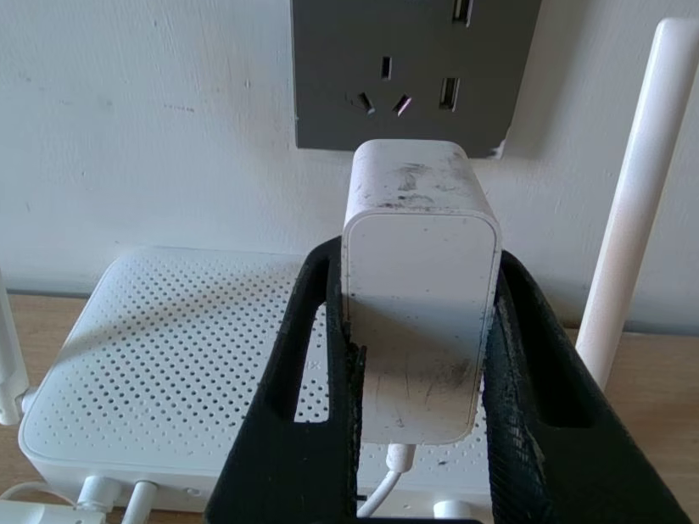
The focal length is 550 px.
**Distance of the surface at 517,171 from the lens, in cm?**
About 24.4 centimetres

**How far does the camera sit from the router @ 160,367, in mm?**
About 245 millimetres

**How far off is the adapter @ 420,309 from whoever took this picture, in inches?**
About 4.2 inches

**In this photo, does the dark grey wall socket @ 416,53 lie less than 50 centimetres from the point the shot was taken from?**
Yep

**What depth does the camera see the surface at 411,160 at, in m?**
About 0.123 metres

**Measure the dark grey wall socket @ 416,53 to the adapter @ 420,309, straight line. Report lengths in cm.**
About 13.4 centimetres

